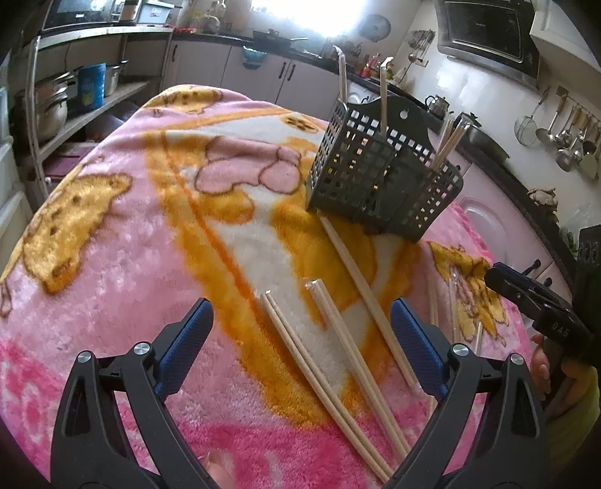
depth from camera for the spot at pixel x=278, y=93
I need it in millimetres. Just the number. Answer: 1367
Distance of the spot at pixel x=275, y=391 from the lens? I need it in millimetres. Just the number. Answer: 125
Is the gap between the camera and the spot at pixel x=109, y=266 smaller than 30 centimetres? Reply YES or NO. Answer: YES
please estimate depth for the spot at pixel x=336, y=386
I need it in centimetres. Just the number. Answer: 14.0
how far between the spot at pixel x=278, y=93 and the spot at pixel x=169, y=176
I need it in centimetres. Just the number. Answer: 147.9
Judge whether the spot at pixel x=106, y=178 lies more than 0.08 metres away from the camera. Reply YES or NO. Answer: YES
